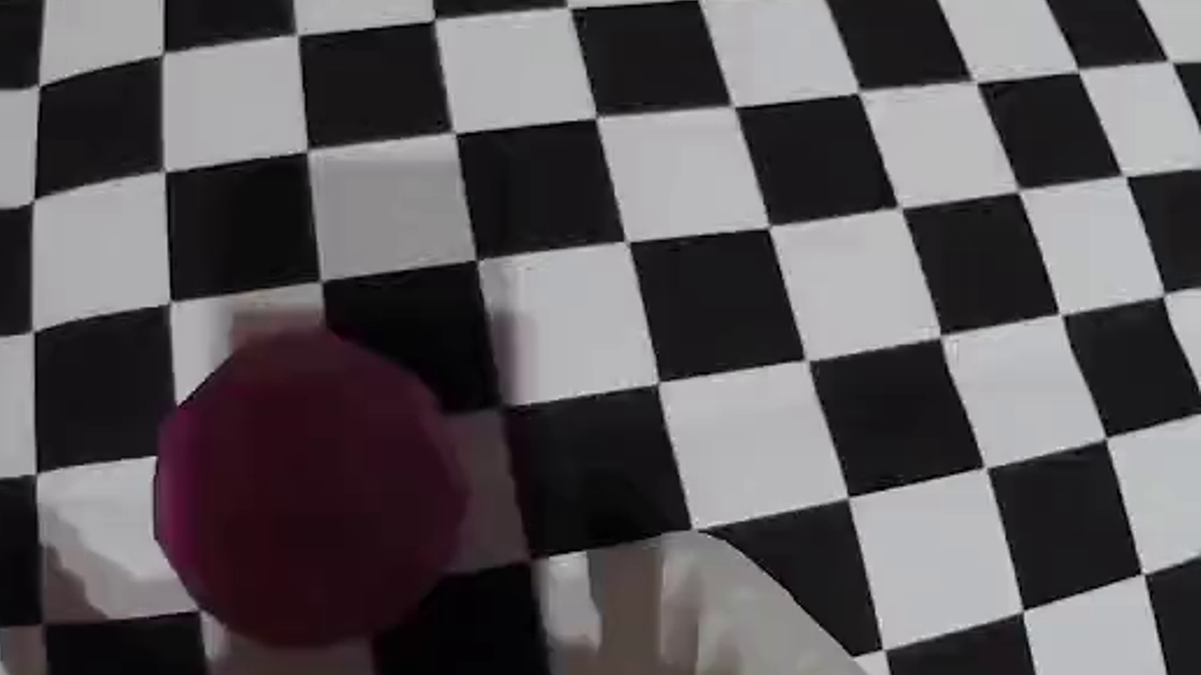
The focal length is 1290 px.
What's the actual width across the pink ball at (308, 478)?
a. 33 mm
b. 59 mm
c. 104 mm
a.
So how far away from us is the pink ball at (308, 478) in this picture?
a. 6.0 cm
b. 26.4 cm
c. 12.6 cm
c.
